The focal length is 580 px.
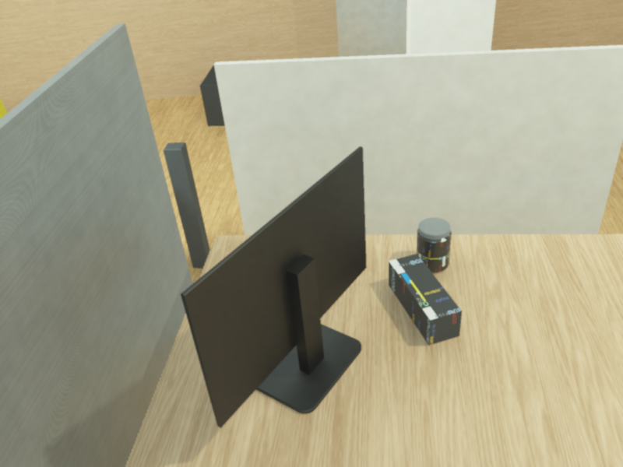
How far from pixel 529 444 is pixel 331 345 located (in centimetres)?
43.4

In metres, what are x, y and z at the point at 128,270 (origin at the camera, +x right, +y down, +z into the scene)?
(-0.421, 0.085, 1.347)

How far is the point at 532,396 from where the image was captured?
113.2cm

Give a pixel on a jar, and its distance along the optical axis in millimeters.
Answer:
(434,243), 1389 millimeters

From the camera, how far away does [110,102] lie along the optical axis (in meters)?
1.258

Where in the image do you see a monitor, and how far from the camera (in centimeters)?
[283,300], 108.2 centimeters

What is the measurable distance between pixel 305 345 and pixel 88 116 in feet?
2.062

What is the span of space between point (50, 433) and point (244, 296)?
0.433m

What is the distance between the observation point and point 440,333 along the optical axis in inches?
49.08

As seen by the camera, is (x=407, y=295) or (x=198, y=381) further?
(x=407, y=295)

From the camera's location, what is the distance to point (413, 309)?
1297 millimetres

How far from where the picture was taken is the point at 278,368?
4.023ft

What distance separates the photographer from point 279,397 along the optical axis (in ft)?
3.823

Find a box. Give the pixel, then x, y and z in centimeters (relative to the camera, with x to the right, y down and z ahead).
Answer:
(424, 299), at (24.5, 14.3, 126.5)

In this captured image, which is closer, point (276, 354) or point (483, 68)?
point (276, 354)

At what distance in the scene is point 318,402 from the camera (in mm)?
1148

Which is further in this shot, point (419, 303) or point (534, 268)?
point (534, 268)

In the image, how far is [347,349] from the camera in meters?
1.253

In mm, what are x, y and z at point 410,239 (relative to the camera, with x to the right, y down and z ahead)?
(267, 16, 1568)

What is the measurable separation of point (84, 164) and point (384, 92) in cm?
88.4
